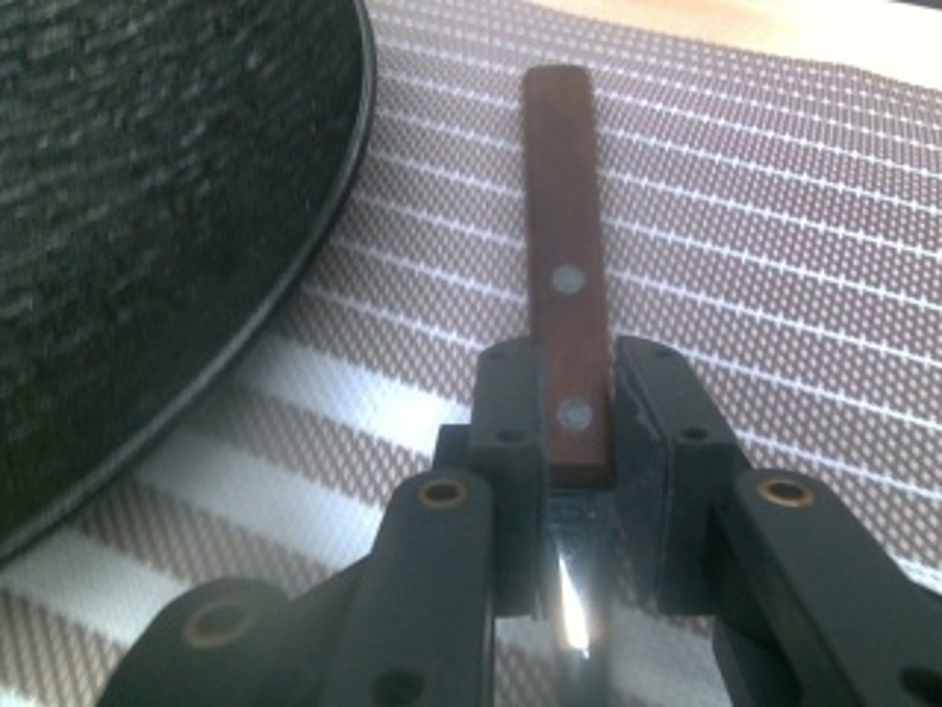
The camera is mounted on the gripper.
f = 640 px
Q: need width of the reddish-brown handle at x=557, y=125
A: 1.1 centimeters
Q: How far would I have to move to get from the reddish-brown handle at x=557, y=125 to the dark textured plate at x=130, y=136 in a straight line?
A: 9.4 centimeters
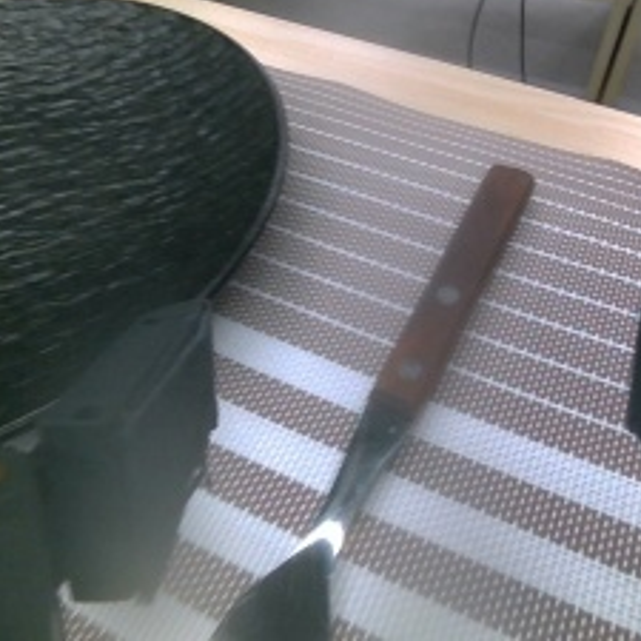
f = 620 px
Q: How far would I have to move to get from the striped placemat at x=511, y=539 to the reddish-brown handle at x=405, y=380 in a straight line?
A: 4.5 centimeters
